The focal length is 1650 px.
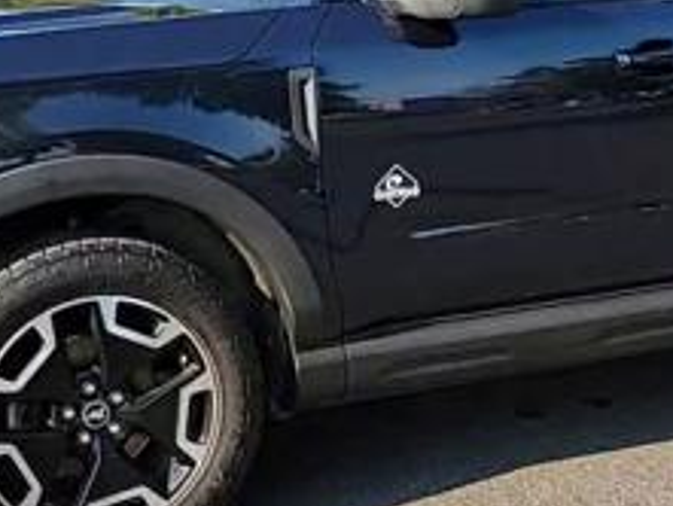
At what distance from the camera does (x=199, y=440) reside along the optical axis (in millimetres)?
3943

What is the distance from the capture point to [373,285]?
4.00m

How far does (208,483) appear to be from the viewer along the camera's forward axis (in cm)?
394

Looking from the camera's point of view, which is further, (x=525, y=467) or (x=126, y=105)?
(x=525, y=467)

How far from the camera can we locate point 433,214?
13.2 feet

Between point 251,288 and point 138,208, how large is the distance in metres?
0.34

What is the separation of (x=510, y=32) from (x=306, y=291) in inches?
32.2

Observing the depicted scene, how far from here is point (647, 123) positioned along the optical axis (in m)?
4.20

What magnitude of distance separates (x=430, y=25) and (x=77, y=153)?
913mm

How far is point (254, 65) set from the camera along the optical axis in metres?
3.86

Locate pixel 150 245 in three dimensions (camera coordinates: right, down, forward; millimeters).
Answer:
(-428, -19, 3850)

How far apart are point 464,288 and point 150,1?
113 cm

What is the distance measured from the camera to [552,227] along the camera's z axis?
414 centimetres

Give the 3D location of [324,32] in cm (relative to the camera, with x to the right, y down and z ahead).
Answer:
(-3, -53, 392)

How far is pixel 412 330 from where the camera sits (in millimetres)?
4081

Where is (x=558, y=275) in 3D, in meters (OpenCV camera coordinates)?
(0.57, 0.06, 4.19)

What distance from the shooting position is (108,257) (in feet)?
12.4

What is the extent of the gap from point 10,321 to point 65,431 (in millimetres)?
306

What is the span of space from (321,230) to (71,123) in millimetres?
638
